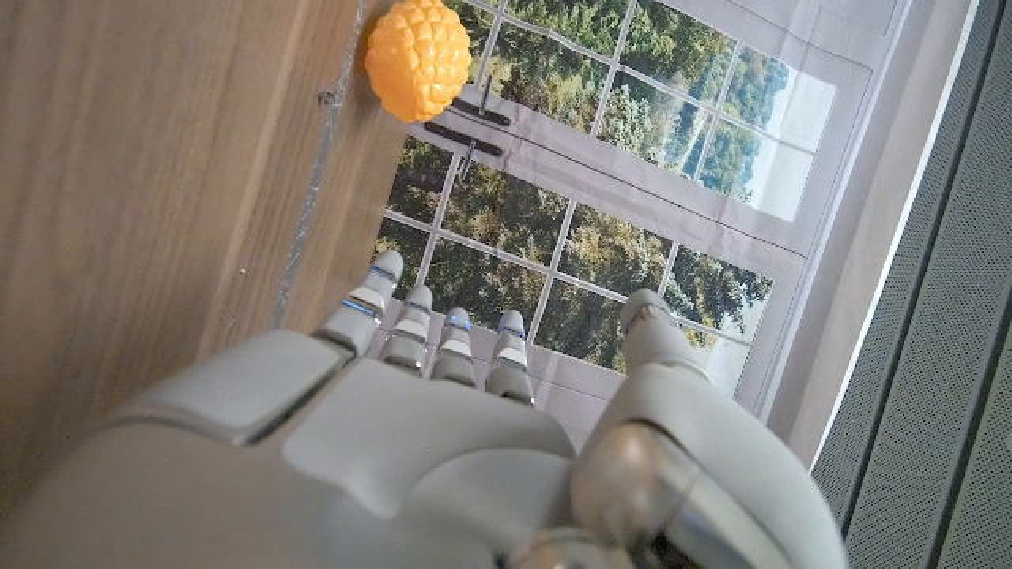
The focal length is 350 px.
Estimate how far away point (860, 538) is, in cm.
107.7
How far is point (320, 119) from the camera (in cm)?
26.8
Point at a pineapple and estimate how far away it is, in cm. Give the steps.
Location: (418, 59)
Edges: (364, 61), (470, 61)
Span in the image = 470 - 364 = 106 px
Real span ≈ 9.3 cm
Distance = focal length * real span / span in the image = 350 * 9.3 / 106 = 30.7 cm
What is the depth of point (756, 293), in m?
0.633
